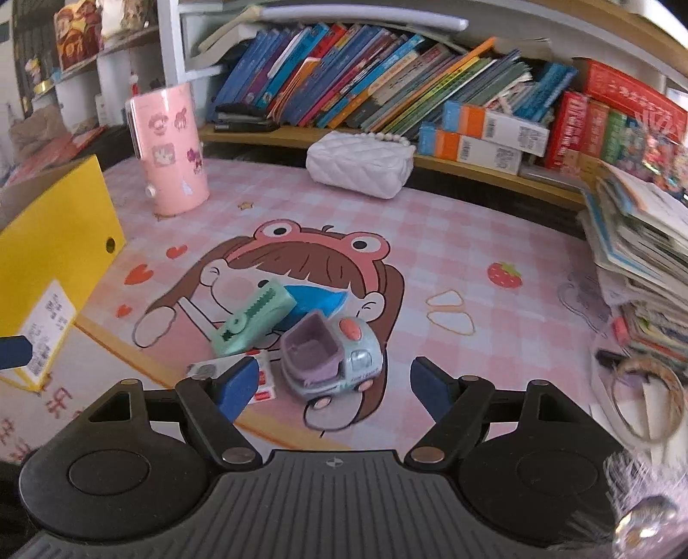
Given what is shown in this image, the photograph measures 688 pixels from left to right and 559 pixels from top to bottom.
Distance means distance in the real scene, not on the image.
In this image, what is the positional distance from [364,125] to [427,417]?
45.2 centimetres

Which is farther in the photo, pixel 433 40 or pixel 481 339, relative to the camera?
pixel 433 40

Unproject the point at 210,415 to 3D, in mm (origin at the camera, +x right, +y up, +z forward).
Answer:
(-30, -32, 71)

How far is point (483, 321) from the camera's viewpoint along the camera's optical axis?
0.236 meters

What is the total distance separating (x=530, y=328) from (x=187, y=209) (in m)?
0.399

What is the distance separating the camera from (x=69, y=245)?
0.223 meters

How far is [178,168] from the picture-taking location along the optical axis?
333mm

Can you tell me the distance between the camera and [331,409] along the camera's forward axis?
186mm

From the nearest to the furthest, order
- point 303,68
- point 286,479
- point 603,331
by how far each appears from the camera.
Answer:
1. point 286,479
2. point 603,331
3. point 303,68

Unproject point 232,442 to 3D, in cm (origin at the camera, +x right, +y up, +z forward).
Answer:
(-2.1, -3.3, 6.0)

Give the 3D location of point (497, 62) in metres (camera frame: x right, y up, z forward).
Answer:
(0.228, 0.310, 0.321)

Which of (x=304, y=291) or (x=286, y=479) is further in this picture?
(x=304, y=291)

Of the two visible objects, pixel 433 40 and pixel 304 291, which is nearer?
pixel 304 291

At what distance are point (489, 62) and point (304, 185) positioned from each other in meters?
0.324

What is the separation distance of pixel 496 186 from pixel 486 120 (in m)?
0.094

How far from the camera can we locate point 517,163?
359 millimetres

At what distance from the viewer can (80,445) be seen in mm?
47

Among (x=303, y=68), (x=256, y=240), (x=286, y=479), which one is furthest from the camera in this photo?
(x=303, y=68)

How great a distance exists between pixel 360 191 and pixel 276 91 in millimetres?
281

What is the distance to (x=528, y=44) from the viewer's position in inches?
12.34

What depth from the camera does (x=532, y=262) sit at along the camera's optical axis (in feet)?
0.961

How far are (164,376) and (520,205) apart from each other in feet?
1.497

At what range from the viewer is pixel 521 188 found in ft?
1.175
